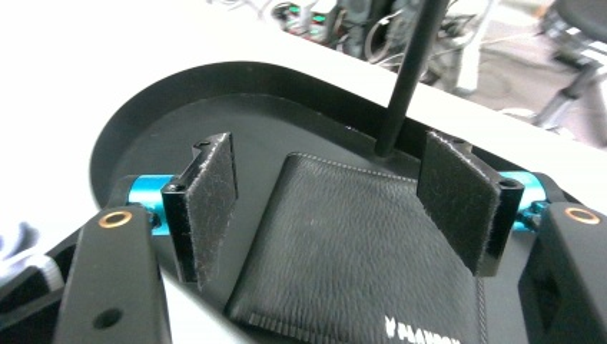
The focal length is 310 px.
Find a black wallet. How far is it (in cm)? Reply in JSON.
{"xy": [357, 275], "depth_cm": 14.2}
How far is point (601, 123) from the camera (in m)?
1.243
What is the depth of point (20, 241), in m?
0.160
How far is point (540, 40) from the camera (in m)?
1.648
